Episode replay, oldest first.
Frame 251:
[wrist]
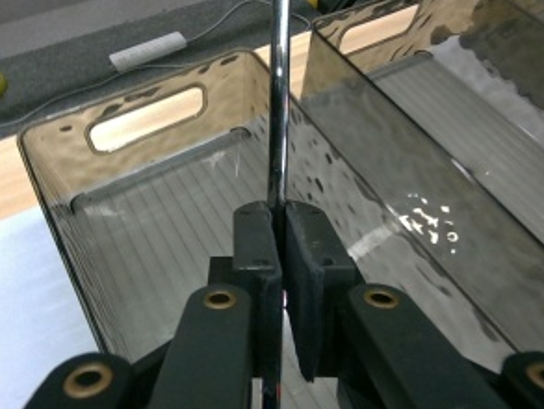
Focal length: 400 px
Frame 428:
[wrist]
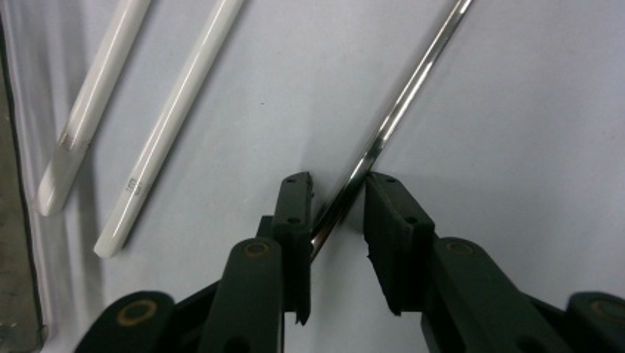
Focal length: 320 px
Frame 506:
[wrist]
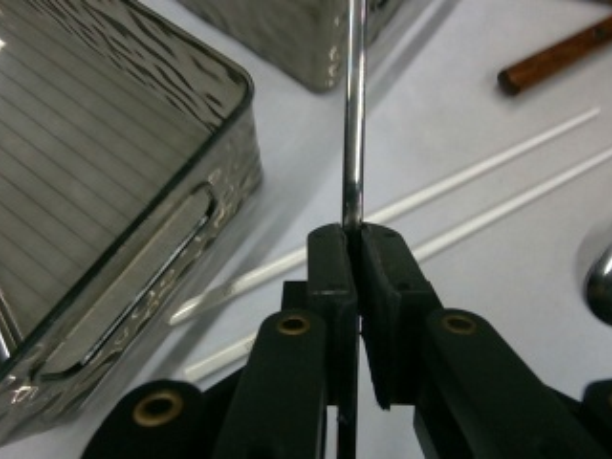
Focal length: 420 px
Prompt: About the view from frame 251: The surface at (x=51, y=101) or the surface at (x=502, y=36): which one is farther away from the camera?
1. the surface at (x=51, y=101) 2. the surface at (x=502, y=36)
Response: 1

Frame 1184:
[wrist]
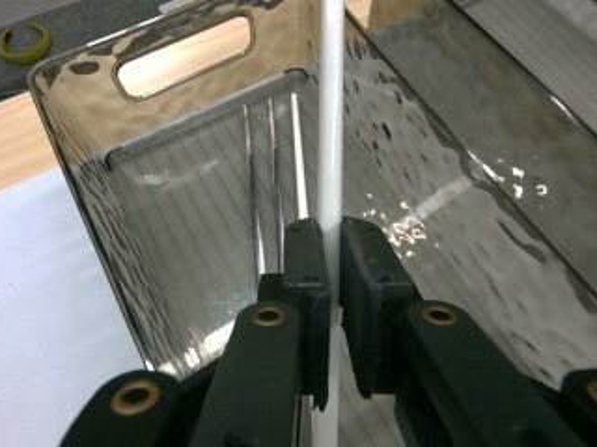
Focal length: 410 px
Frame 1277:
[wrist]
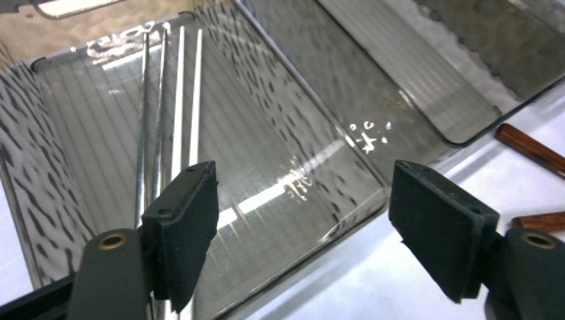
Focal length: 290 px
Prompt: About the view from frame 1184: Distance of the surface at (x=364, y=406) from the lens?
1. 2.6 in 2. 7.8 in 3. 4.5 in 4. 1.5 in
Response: 2

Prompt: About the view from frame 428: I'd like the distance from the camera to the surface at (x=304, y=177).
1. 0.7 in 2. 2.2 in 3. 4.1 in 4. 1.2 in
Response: 3

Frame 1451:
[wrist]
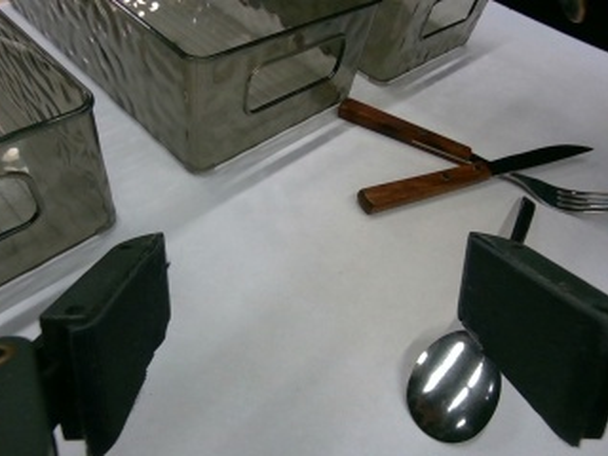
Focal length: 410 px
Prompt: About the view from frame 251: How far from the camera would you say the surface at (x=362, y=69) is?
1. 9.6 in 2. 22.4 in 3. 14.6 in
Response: 3

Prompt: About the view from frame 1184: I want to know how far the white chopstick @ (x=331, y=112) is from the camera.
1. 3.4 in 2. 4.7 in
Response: 1

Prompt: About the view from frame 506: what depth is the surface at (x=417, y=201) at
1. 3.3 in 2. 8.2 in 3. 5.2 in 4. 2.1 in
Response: 2

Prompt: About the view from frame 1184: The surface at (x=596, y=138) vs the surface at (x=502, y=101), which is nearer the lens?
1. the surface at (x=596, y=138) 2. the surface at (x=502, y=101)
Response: 1

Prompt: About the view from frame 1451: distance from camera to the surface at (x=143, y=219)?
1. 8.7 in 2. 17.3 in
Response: 1

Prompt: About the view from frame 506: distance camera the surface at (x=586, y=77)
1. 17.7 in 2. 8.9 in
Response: 2

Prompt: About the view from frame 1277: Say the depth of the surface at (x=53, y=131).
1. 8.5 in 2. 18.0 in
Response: 1

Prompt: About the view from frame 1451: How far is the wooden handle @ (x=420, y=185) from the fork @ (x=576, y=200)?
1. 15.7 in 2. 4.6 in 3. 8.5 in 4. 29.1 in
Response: 2

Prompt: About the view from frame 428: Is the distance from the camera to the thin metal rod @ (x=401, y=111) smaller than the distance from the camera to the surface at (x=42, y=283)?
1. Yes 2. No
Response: 1

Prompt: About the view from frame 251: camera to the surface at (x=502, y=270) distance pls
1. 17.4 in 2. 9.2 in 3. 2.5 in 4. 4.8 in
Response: 2

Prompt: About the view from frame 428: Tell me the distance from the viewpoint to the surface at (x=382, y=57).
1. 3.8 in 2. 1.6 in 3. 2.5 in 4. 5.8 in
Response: 1

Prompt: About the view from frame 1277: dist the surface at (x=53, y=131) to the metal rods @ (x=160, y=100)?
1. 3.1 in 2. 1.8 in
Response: 1

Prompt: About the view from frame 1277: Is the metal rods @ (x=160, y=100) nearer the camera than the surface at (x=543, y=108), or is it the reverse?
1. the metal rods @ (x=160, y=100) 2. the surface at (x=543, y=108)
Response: 1

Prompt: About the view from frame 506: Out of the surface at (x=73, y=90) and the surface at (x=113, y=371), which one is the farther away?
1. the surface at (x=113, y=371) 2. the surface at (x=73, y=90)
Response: 2

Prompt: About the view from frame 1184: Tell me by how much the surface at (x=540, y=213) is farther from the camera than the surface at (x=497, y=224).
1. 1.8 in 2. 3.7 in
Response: 1

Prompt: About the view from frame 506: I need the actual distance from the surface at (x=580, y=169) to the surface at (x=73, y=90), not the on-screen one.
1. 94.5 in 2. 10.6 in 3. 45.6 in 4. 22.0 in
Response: 2

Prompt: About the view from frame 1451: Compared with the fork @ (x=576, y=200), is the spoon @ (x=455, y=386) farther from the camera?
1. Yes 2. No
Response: 2

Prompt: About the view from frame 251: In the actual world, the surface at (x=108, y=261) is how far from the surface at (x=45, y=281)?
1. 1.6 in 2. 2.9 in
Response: 1

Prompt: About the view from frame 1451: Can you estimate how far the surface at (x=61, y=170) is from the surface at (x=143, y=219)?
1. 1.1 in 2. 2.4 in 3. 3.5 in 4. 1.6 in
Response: 2

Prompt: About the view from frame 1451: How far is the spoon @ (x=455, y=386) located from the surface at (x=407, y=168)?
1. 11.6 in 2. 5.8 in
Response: 2

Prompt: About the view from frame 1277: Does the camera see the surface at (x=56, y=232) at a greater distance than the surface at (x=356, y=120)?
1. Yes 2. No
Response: 2

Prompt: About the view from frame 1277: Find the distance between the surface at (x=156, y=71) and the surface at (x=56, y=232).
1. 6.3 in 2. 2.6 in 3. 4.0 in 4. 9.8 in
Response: 1

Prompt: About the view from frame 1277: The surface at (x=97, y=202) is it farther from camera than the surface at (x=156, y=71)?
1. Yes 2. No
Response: 2

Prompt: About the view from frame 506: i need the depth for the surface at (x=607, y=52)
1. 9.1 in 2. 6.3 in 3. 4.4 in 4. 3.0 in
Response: 1

